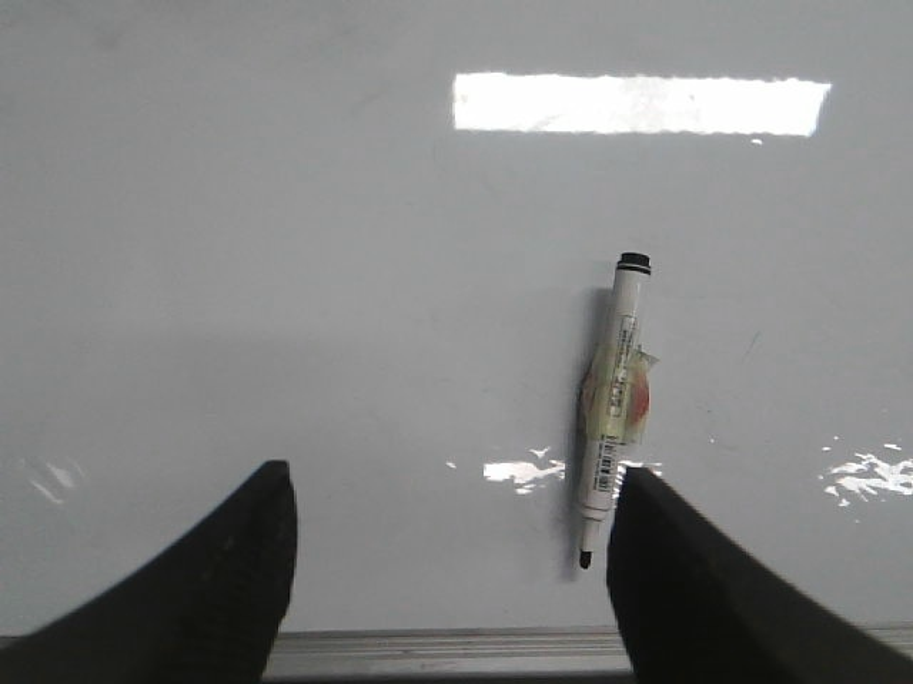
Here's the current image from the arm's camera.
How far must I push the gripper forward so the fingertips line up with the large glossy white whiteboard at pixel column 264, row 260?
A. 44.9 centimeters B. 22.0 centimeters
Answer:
B.
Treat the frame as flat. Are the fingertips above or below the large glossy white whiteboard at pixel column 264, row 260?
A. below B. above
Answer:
A.
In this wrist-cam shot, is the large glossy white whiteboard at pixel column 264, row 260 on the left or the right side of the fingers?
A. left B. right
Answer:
A.
